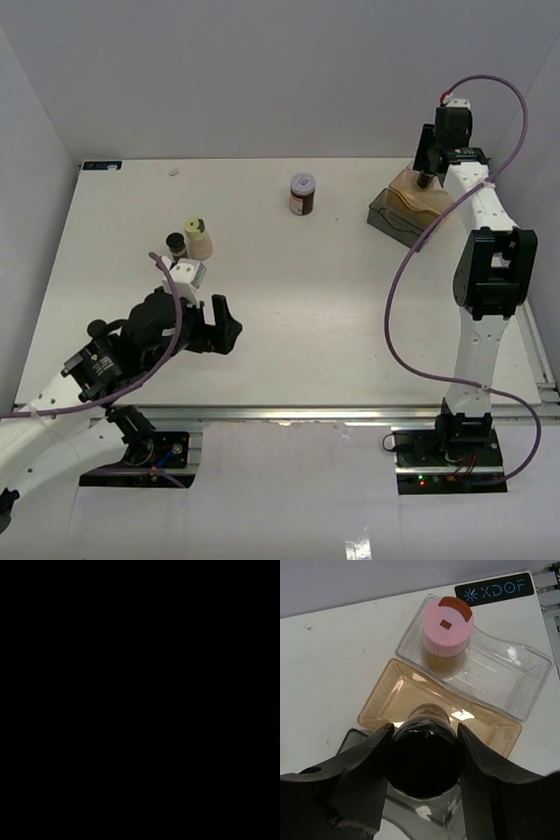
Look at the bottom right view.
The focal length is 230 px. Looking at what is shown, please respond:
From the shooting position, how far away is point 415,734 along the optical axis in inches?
4.52

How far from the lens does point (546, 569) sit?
0.339 m

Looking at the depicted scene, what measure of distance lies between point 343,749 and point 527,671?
0.246 m

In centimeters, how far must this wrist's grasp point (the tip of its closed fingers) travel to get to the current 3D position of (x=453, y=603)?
12.2

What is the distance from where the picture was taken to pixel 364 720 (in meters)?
0.246

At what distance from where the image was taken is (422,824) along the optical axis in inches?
11.60

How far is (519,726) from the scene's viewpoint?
0.777 feet

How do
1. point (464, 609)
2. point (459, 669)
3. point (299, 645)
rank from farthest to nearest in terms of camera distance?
point (299, 645) → point (459, 669) → point (464, 609)

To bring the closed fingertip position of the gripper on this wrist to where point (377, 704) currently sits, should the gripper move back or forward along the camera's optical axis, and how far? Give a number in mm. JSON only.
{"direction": "forward", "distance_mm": 106}

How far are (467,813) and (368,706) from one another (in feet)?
0.556

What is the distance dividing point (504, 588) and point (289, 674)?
32.1 centimetres

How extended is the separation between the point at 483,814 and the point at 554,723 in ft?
0.927

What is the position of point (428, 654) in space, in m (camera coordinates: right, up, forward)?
(0.009, 0.048, 0.244)

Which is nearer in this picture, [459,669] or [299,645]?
[459,669]

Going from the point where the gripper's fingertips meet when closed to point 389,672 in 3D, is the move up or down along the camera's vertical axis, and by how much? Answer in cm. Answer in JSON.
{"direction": "up", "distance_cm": 4.9}

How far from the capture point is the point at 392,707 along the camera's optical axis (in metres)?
0.308

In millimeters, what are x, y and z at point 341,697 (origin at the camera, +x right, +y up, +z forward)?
(-106, 3, 314)

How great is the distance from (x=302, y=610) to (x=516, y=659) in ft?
0.973

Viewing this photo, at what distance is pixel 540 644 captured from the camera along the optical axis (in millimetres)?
308

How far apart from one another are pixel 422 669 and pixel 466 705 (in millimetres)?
78

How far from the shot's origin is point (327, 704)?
31.4 cm

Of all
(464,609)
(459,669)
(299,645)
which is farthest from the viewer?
(299,645)

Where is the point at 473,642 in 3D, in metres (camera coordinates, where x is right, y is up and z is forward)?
(0.073, 0.080, 0.311)

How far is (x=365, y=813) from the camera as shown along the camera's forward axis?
0.297 ft

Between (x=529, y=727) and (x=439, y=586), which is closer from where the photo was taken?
(x=529, y=727)

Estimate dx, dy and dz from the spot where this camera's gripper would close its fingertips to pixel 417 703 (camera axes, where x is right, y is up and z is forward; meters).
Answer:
(-0.008, 0.014, 0.158)

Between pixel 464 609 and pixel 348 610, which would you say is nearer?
pixel 464 609
